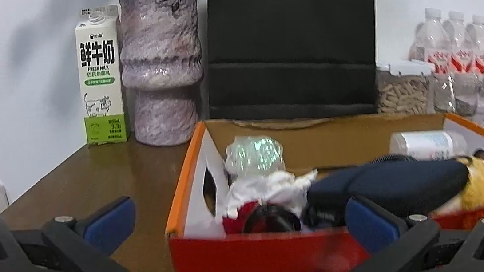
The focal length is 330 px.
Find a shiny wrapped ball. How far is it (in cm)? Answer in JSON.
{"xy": [254, 153], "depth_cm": 34.0}
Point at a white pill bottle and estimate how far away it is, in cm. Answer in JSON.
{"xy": [427, 144], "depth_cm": 31.0}
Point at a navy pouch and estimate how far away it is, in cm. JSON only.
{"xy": [390, 185], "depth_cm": 18.9}
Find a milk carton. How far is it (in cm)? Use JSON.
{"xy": [100, 82], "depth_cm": 51.9}
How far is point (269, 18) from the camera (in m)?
0.477
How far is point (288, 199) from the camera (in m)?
0.265
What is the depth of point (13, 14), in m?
0.591
